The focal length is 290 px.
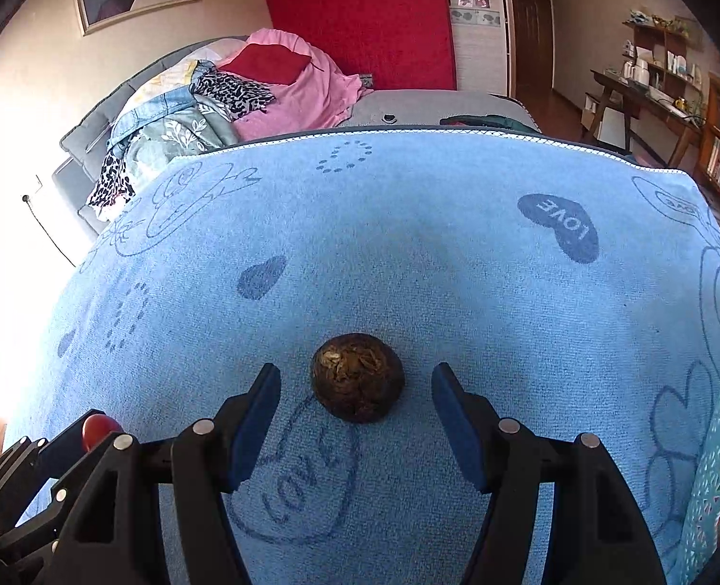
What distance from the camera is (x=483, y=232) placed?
180 mm

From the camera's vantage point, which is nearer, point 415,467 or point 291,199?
point 415,467

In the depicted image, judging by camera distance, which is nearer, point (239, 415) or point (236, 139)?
point (239, 415)

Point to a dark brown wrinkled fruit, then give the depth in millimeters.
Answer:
[357, 377], 115 millimeters

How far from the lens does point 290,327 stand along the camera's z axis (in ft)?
0.521

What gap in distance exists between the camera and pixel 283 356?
0.149 meters

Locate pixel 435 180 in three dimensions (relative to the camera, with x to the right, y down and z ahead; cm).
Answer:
(6.3, -9.3, 22.6)

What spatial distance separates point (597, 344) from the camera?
0.389 feet

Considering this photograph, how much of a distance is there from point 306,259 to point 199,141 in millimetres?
837

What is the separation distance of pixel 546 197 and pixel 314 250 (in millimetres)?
189

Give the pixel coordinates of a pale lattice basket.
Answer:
(711, 488)

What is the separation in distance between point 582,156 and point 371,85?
2.775 meters

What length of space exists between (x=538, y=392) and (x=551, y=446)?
0.055 meters

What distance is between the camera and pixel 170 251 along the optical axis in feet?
0.726

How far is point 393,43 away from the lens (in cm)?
195.7

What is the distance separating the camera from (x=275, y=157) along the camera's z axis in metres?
0.302

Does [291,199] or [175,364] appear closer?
[175,364]

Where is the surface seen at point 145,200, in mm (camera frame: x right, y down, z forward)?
(-293, -128, 311)

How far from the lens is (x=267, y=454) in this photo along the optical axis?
0.388 feet
